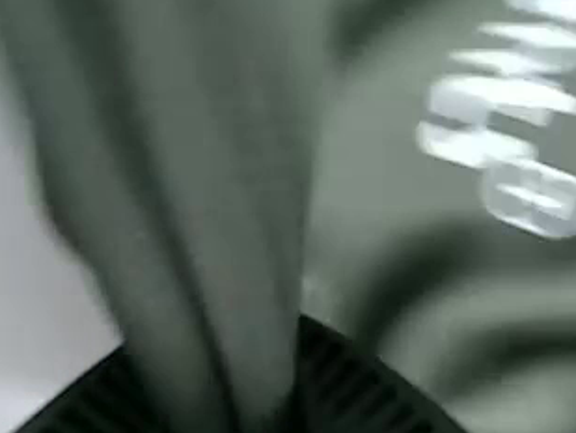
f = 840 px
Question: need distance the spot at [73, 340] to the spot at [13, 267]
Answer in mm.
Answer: 20 mm.

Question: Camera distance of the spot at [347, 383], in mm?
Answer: 111 mm.

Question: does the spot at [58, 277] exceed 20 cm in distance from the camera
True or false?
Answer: False.

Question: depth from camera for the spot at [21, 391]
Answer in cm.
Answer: 17.4 cm.

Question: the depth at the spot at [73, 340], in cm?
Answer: 16.7 cm.

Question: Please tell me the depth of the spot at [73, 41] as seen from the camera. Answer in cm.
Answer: 12.6 cm.

